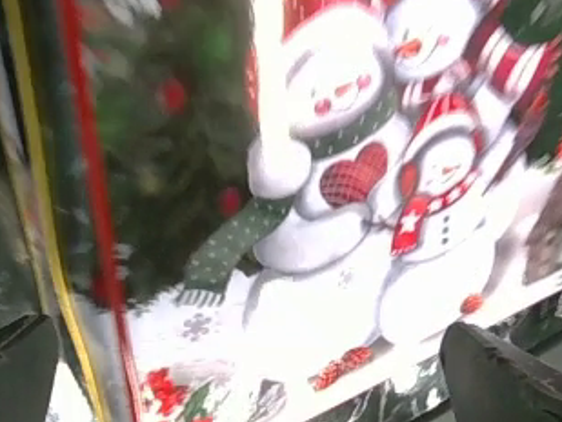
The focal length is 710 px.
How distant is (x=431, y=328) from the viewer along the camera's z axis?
8.00 inches

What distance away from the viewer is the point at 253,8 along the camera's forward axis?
130 millimetres

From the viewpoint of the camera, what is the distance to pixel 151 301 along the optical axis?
144mm

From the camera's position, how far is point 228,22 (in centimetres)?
12.9

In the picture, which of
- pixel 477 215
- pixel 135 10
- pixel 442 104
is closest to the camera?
pixel 135 10

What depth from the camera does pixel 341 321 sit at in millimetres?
178

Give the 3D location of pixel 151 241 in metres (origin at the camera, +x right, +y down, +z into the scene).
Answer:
(-0.025, 0.006, 0.138)

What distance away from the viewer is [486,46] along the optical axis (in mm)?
170

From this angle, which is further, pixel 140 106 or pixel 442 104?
pixel 442 104

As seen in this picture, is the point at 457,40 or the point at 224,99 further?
the point at 457,40

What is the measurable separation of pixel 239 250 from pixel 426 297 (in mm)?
68

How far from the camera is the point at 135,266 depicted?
0.138 metres

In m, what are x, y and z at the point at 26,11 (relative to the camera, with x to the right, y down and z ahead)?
(-0.041, -0.032, 0.114)

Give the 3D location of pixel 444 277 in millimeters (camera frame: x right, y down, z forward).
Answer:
(45, 19, 197)

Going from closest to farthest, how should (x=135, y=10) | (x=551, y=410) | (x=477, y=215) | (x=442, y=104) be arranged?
(x=551, y=410), (x=135, y=10), (x=442, y=104), (x=477, y=215)

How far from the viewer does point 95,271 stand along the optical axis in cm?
13.5

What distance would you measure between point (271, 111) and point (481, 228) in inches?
3.32

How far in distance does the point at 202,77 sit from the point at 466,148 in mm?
80

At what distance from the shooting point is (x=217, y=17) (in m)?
0.127

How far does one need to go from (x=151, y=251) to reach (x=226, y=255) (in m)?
0.017

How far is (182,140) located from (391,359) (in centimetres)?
9.8

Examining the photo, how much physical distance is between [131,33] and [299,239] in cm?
6.1

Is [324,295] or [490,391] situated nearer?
[490,391]
